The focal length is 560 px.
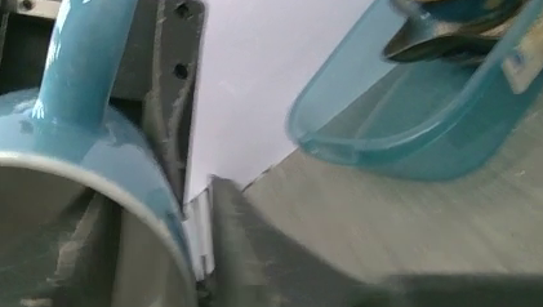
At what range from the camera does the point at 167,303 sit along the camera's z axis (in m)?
0.137

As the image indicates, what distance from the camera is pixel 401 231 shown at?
21.40 inches

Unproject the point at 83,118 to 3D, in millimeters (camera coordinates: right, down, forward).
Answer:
(-45, -8, 127)

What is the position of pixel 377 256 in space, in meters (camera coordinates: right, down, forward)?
(0.094, 0.094, 0.543)

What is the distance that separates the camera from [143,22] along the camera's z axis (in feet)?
0.830

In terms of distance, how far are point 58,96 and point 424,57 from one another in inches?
21.77

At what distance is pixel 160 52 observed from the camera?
235 mm

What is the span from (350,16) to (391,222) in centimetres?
35.3

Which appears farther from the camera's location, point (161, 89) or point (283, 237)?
point (161, 89)

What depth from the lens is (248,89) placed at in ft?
2.683

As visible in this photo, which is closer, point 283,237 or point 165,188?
point 283,237

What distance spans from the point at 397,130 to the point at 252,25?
0.258 meters

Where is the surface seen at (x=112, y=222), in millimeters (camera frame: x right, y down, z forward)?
(-34, 15, 115)

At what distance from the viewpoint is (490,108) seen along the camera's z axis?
0.510 m

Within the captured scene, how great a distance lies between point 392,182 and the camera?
0.601 metres

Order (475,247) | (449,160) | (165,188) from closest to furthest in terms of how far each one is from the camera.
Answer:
(165,188)
(475,247)
(449,160)

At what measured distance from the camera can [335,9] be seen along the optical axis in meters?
0.793

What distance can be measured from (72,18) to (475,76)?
16.47 inches

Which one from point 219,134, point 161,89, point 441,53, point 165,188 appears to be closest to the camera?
point 165,188

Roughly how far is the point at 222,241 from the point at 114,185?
27 mm

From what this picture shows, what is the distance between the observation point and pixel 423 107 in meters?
0.655

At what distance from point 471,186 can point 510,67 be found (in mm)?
107
